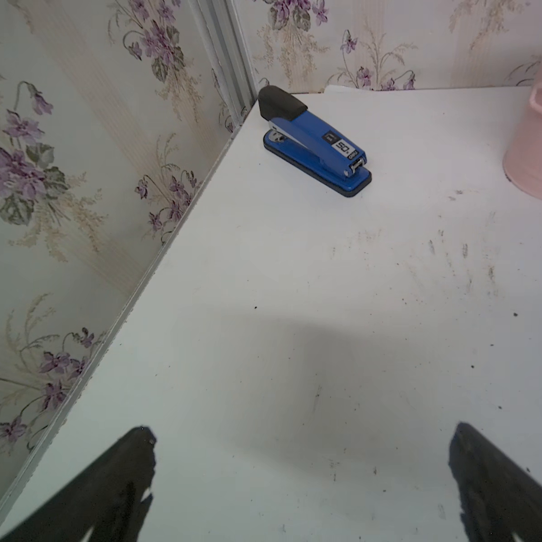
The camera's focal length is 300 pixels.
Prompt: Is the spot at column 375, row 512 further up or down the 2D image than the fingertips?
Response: down

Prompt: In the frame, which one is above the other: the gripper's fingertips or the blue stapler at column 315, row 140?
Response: the blue stapler at column 315, row 140

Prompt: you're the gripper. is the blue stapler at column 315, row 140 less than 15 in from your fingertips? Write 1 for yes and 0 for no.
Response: 1

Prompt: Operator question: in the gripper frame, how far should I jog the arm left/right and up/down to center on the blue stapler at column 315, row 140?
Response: right 0.5 in / up 2.3 in

